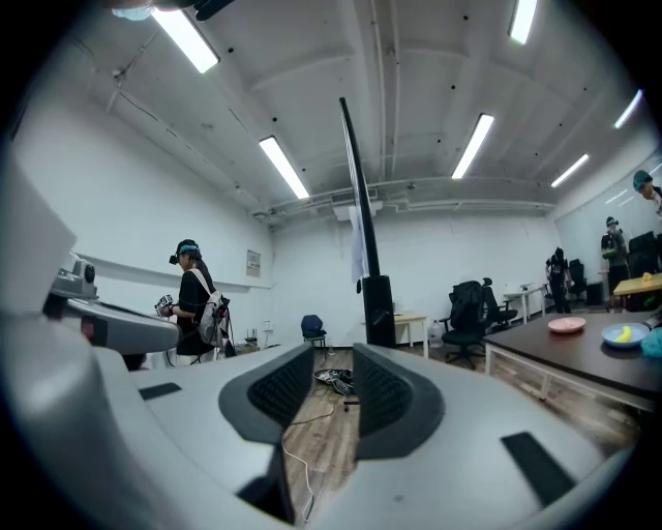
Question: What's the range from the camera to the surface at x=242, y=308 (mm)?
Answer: 2709 mm.

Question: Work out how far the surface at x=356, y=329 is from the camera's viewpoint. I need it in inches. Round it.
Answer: 120 in.

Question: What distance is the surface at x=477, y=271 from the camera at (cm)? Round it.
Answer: 254 cm.

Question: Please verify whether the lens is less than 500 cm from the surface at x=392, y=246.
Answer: Yes.

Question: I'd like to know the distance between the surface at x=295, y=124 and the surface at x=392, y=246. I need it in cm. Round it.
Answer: 272 cm.

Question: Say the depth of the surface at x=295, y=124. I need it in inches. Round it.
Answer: 66 in.

